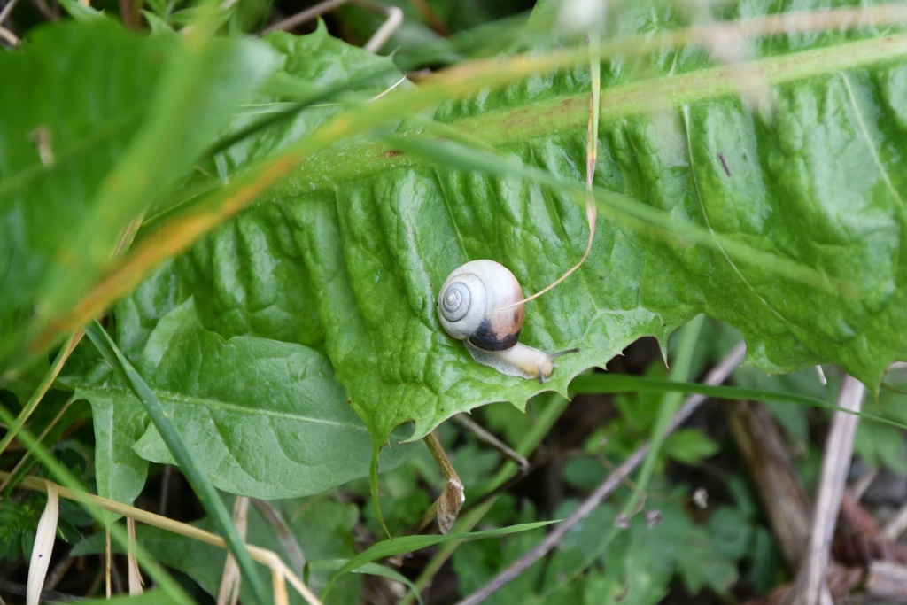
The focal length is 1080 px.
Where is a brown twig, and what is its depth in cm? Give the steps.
Location: (771, 475)
Edges: (743, 402), (801, 558)
Size in the image = √((801 - 743)² + (558 - 402)²) = 166 px
Actual size ≈ 3.9 cm
Distance from the camera = focal length × actual size / size in the image = 1080 × 3.9 / 166 = 25.4 cm
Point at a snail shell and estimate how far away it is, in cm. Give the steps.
Location: (490, 319)
Edges: (455, 269), (539, 382)
Size in the image = √((539 - 455)² + (382 - 269)²) = 141 px
Actual size ≈ 2.4 cm
Distance from the camera = focal length × actual size / size in the image = 1080 × 2.4 / 141 = 18.4 cm
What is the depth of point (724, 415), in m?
0.27
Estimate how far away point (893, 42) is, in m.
0.17
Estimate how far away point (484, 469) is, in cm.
23.2
